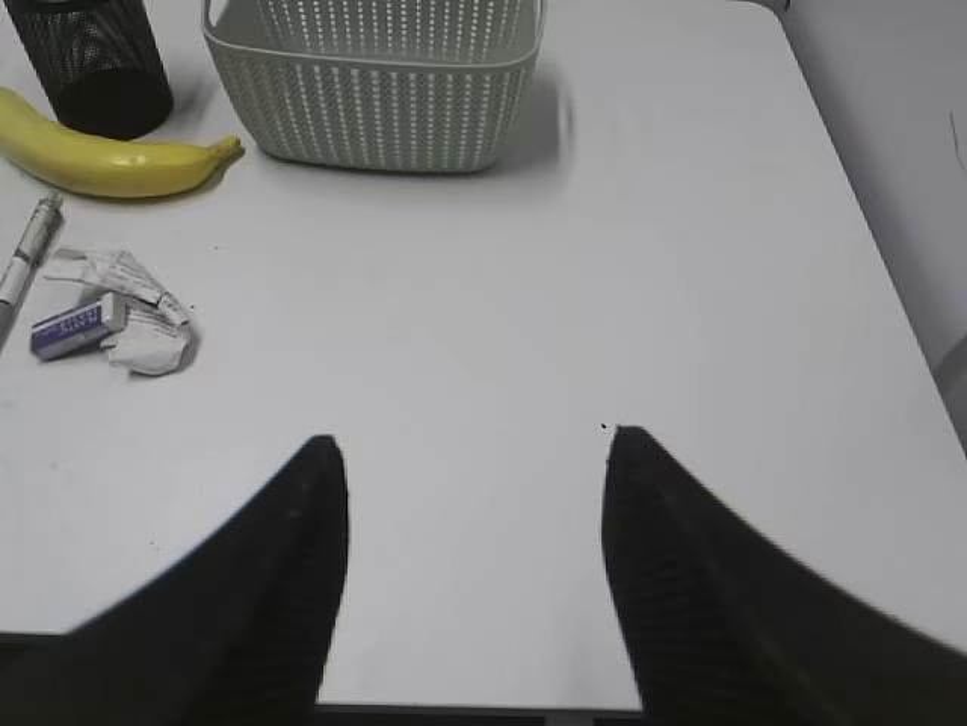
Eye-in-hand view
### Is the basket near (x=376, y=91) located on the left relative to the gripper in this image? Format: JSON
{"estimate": true}

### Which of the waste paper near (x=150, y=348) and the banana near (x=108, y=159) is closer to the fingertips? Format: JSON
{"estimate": "waste paper"}

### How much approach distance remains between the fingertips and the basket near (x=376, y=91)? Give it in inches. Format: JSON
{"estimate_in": 13.9}

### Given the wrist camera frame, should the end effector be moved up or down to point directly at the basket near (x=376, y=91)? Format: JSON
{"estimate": "up"}

